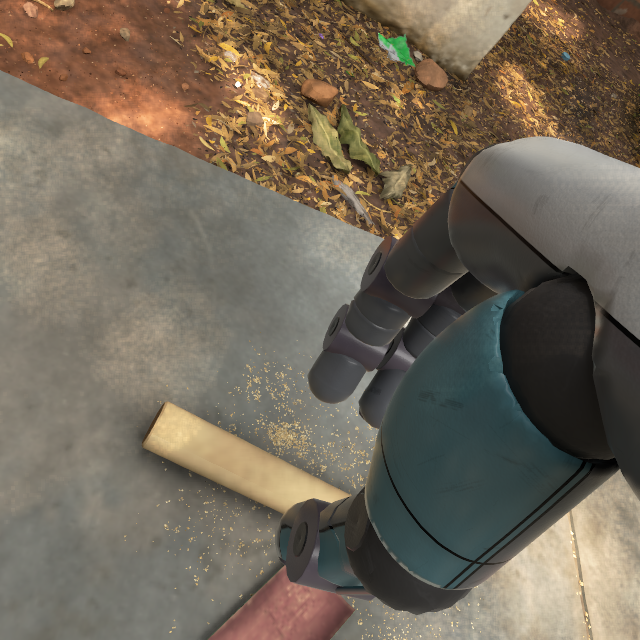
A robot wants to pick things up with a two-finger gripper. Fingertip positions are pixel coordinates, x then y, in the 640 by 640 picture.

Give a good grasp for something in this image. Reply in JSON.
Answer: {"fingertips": [[299, 79], [333, 108]]}

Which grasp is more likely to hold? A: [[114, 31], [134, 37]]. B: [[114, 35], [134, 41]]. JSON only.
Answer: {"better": "A", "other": "slips"}

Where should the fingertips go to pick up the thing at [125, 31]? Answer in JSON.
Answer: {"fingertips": [[112, 31], [135, 36]]}

